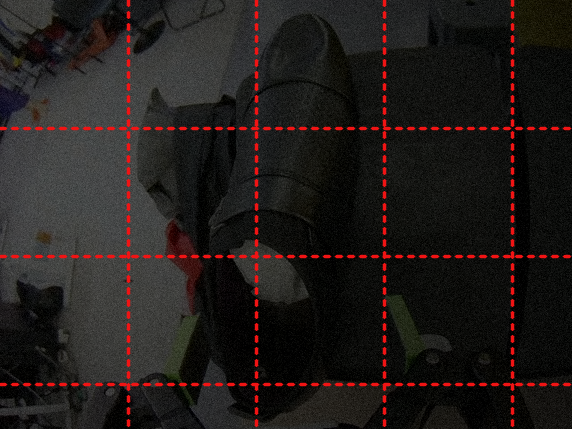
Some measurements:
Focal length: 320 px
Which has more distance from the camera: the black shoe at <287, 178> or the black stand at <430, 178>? black stand
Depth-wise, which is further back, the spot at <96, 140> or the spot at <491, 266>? spot at <96, 140>
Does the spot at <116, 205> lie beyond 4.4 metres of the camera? No.
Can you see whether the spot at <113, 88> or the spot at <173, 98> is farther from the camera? spot at <113, 88>
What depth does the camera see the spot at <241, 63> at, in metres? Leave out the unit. 1.74
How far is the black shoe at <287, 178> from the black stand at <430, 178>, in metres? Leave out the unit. 0.10
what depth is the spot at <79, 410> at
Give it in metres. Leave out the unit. 1.67
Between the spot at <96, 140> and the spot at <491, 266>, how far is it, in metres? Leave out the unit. 2.69
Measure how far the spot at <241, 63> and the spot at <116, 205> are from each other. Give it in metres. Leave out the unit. 1.18
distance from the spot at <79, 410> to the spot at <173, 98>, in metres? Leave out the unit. 2.27
